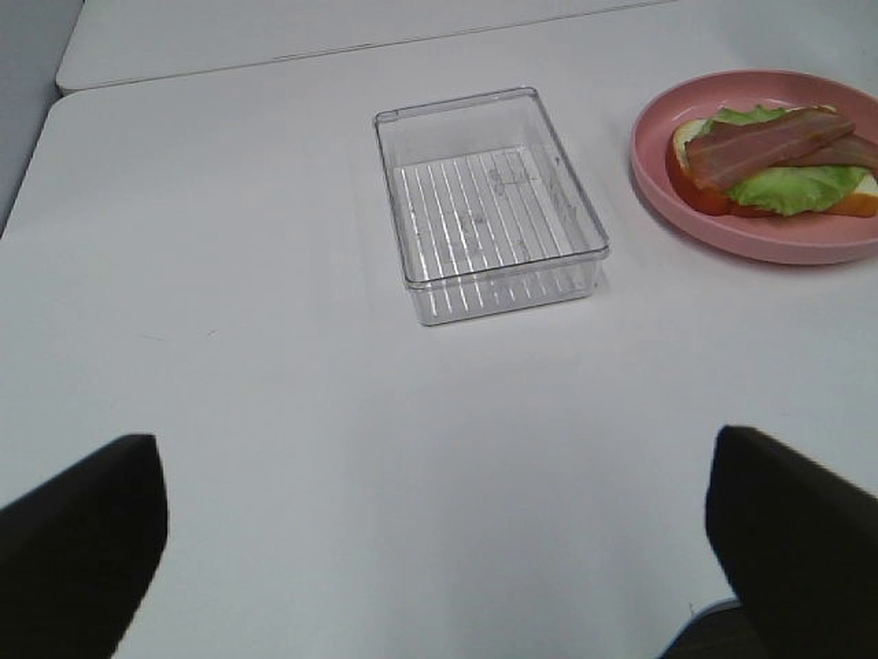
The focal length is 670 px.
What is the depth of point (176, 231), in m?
0.540
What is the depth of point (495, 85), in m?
0.640
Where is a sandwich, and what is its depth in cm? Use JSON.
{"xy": [760, 161], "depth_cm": 49.1}
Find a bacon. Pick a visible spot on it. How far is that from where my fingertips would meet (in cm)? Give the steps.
Where the fingertips would meet: at (436, 477), depth ≈ 12.1 cm
Bacon: at (730, 154), depth ≈ 49.8 cm
Ahead = object depth - fingertip depth = 49.8 - 12.1 = 37.7 cm
Right of the fingertips ≈ 21.5 cm
Down from the fingertips ≈ -13.7 cm
Distance = √(ahead² + right² + down²) = √(37.7² + 21.5² + (-13.7)²) = 45.5 cm
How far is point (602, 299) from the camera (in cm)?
46.4
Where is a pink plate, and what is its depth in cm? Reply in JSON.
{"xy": [810, 239], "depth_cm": 47.5}
